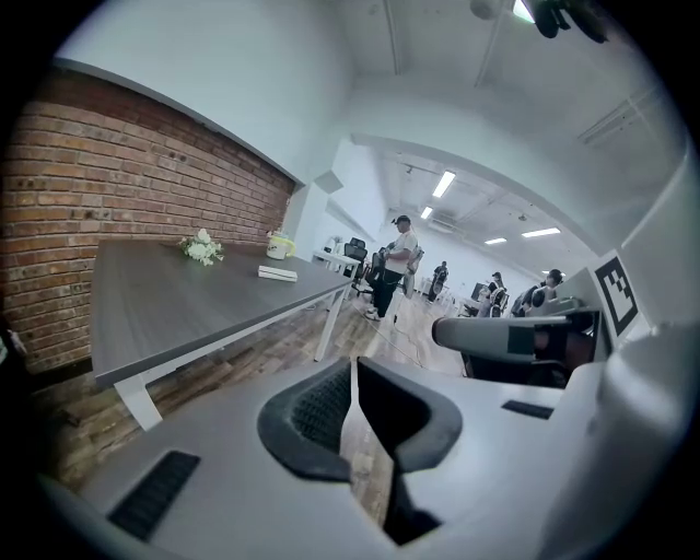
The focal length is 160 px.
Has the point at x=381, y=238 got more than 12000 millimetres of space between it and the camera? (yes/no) no
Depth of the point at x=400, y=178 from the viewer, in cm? around 379.7 centimetres
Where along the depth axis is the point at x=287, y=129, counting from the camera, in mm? around 960 millimetres
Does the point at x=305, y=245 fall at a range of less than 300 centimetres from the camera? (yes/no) yes
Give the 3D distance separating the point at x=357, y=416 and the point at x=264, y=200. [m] around 1.769 metres
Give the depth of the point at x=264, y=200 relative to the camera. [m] around 1.241 metres
